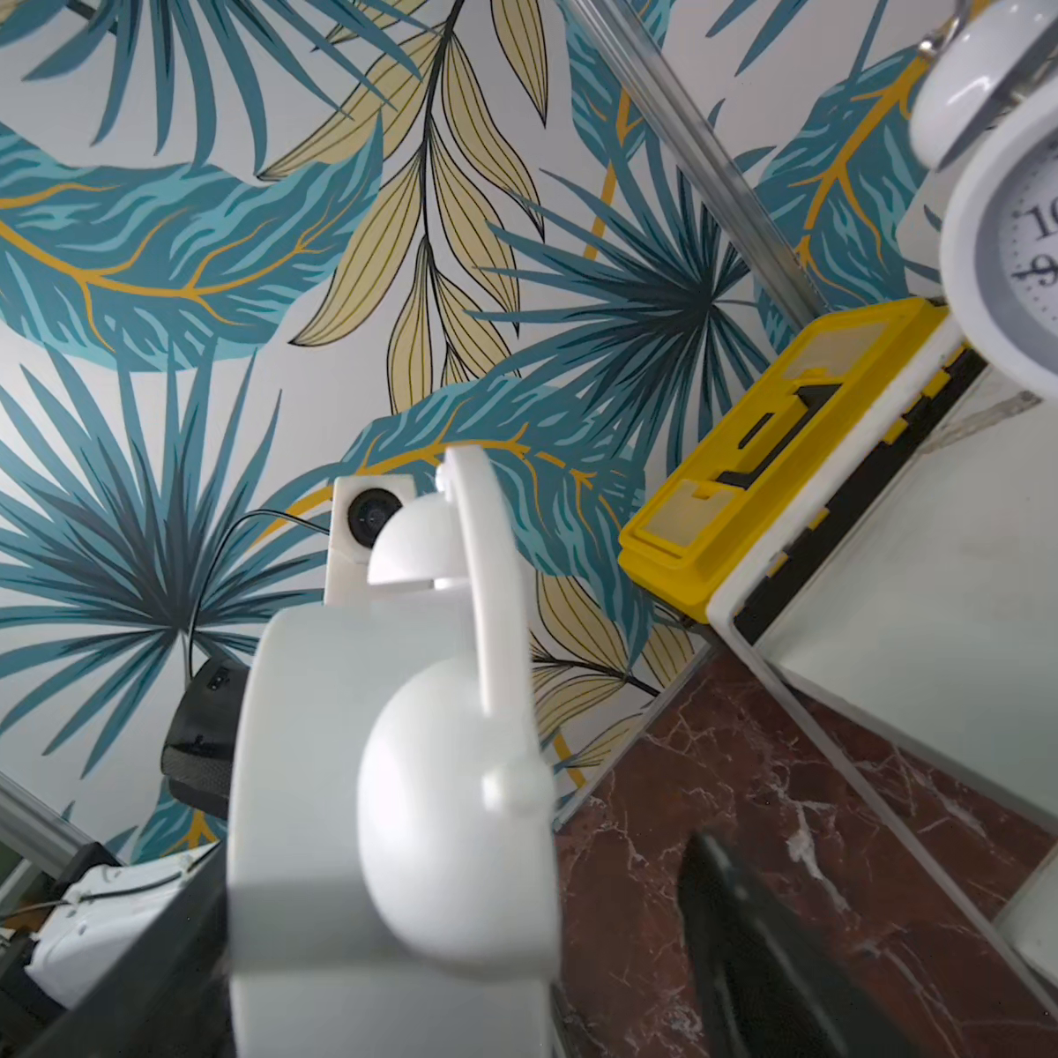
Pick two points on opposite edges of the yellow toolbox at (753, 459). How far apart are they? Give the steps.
True size ≈ 34.9 cm
Endpoints: (650, 590), (876, 306)
Size in the image = sqrt((876 - 650)^2 + (590 - 306)^2) = 363 px
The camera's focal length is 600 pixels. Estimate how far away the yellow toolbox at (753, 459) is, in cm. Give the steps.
Distance = focal length * true size / size in the image = 600 * 34.9 / 363 = 57.7 cm
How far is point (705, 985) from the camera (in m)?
0.088
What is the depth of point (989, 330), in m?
0.153
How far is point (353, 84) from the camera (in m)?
0.604
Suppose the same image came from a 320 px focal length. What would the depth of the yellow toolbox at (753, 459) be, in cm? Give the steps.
Distance = focal length * true size / size in the image = 320 * 34.9 / 363 = 30.8 cm
